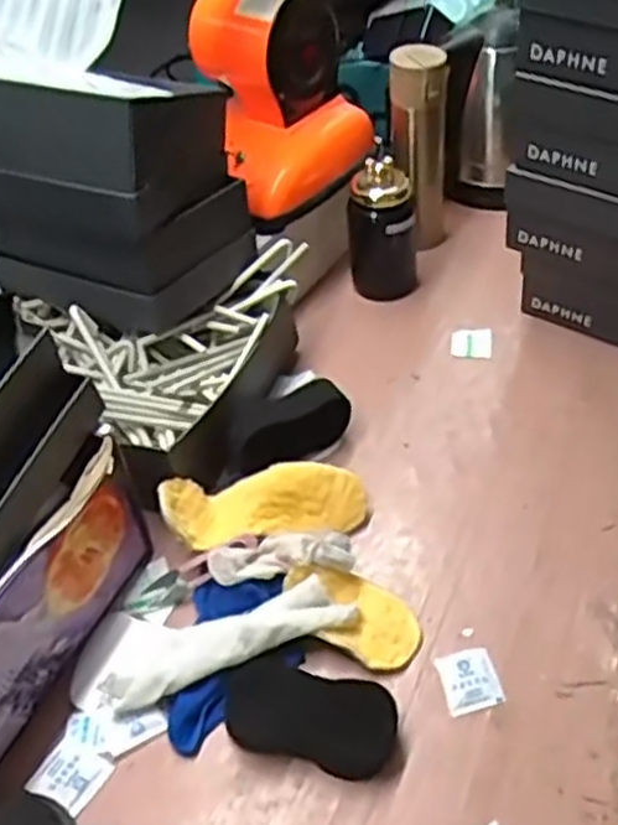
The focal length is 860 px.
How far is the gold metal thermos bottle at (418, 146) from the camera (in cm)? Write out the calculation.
Endpoints: (418, 43), (418, 251)
Physical size ≈ 24.9 cm
Size in pixels = 251 - 43 = 208 px
Depth = focal length * physical size / size in pixels = 860 * 24.9 / 208 = 103.0 cm
